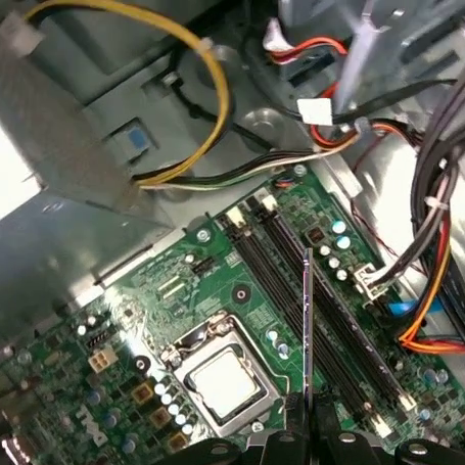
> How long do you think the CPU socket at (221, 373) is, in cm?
6.5 centimeters
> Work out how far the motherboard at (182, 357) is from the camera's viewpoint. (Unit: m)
0.245 meters
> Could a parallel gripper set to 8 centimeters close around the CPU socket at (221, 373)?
yes
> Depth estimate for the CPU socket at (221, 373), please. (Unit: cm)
24.4 centimeters
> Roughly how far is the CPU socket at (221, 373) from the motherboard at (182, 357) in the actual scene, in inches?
1.0 inches
